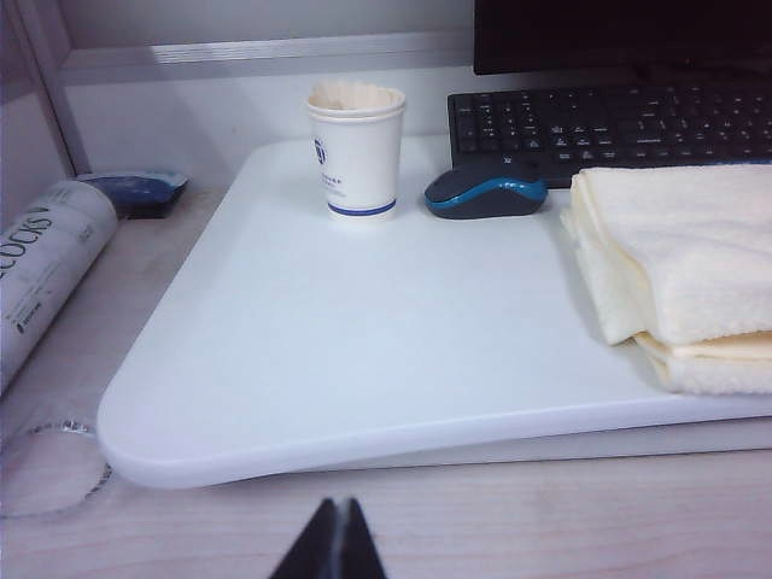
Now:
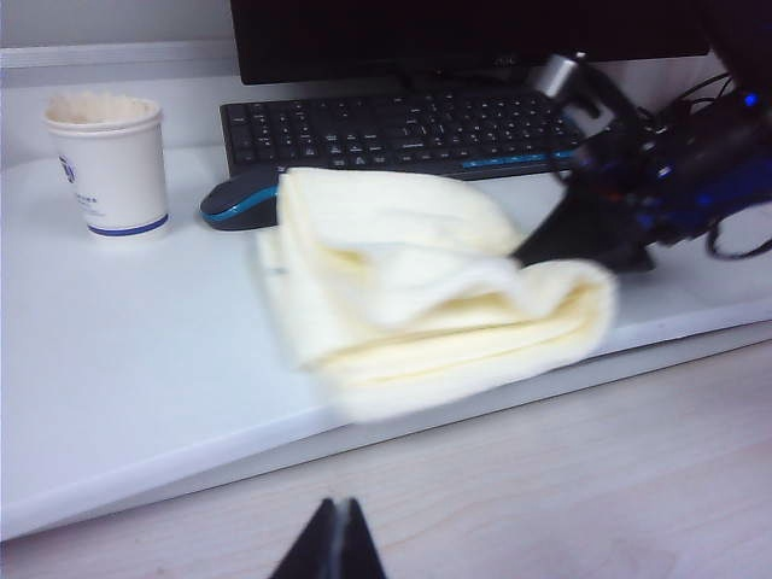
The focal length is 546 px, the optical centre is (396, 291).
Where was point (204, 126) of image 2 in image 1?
[427, 115]
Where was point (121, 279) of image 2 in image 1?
[354, 255]
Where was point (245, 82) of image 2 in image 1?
[477, 72]
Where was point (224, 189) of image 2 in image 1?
[449, 179]
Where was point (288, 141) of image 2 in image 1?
[512, 132]
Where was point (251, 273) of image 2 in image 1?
[471, 262]
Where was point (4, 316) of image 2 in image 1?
[261, 277]
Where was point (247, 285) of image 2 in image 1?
[468, 274]
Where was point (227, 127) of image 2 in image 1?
[453, 117]
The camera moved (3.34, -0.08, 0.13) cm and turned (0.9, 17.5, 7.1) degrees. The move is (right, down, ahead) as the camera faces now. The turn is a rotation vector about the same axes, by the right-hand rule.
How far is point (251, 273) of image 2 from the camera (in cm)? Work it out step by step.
Same point in image 1: (471, 262)
Lens distortion: small
Corrected for the turn = (471, 262) rotated by (-0.9, -17.5, -7.1) degrees = (300, 272)
Parallax in x = 300 - 251 = 49 px
Pixels from centre = 300 - 396 = -96 px
Depth = (focal length · move right - pixels from centre · move ahead) / parallax = (546 · 3.34 - (-96) · 0.13) / 49 = (1823.64 - (-12.48)) / 49 = 1836.12 / 49 = 37.5 cm
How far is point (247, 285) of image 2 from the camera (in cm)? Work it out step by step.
Same point in image 1: (468, 274)
Lens distortion: small
Corrected for the turn = (468, 274) rotated by (-0.9, -17.5, -7.1) degrees = (298, 284)
Parallax in x = 298 - 247 = 51 px
Pixels from centre = 298 - 396 = -98 px
Depth = (focal length · move right - pixels from centre · move ahead) / parallax = (546 · 3.34 - (-98) · 0.13) / 51 = (1823.64 - (-12.74)) / 51 = 1836.38 / 51 = 36.0 cm
